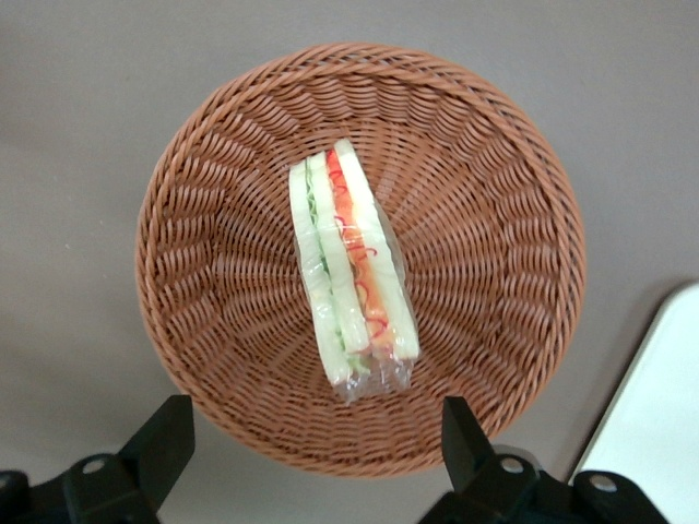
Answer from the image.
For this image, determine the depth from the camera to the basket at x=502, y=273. About 31.1cm.
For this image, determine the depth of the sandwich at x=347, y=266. About 22.8cm.
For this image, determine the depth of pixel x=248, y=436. About 30.7cm.
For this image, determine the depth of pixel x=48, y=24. About 29.7cm.
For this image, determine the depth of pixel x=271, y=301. About 32.1cm.
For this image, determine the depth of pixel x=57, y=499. About 9.7cm.
